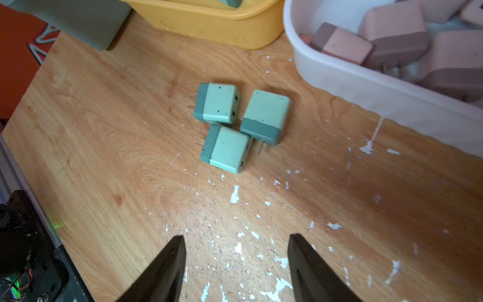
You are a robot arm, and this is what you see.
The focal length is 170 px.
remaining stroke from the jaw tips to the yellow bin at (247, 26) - 13.7 centimetres
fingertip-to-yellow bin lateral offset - right by 0.9 centimetres
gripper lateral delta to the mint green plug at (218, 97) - left by 2.1 centimetres
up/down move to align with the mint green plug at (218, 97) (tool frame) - up by 5.0 centimetres
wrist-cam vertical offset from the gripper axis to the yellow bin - up by 11.2 centimetres
